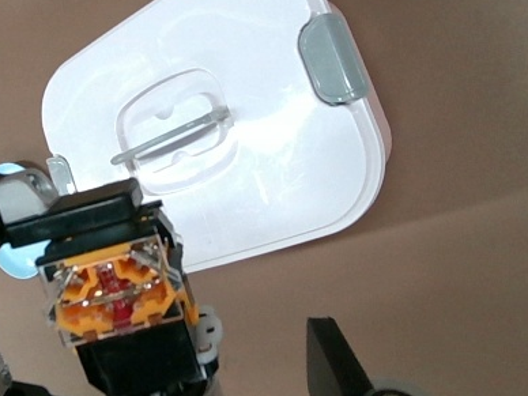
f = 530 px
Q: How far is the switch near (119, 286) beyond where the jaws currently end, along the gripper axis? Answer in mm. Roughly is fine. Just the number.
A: 13
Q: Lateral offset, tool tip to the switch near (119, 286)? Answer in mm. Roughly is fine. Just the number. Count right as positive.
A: -12
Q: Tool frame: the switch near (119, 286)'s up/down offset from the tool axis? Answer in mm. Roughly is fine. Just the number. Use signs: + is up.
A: 9
